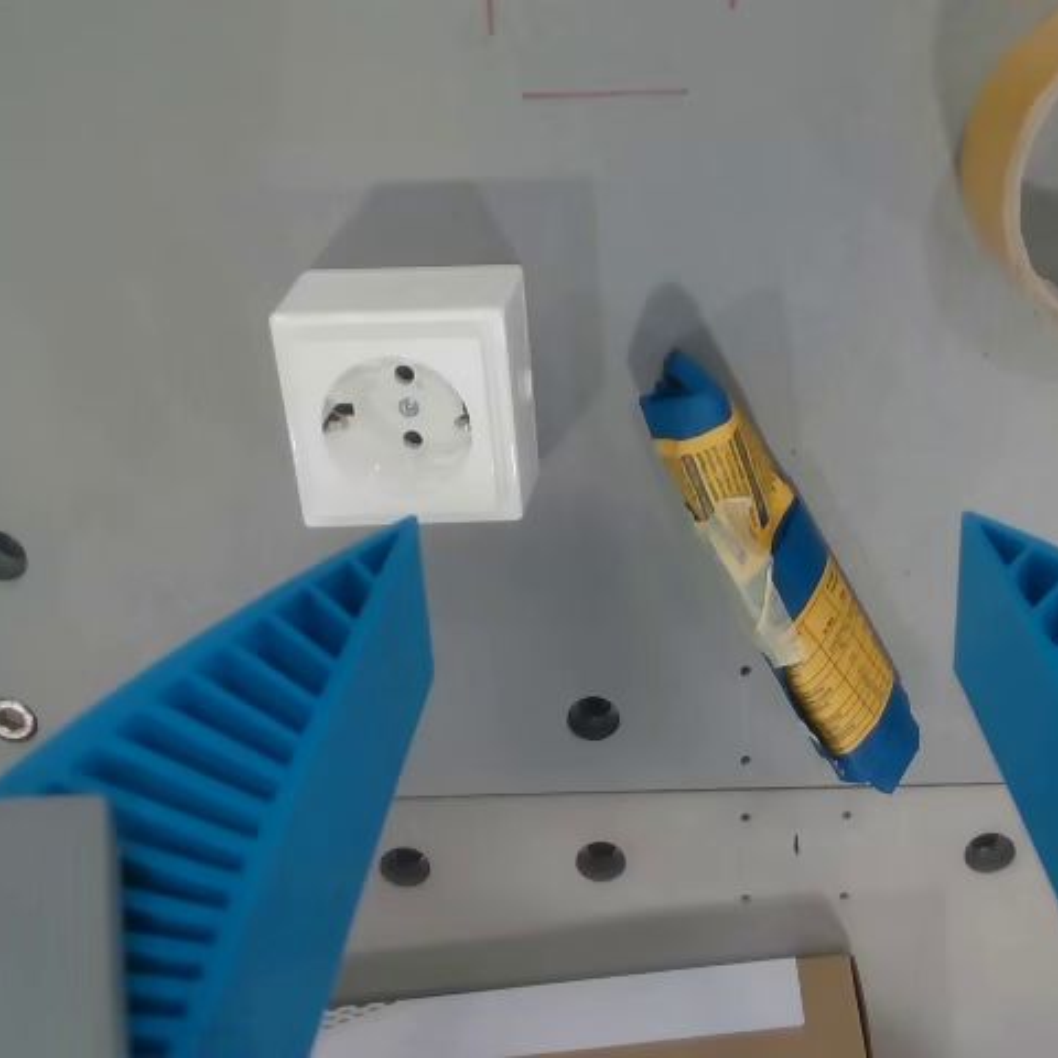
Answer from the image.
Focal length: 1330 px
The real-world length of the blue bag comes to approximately 153 millimetres.
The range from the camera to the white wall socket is 370 millimetres.
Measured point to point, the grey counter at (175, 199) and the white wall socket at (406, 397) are 86 millimetres apart.
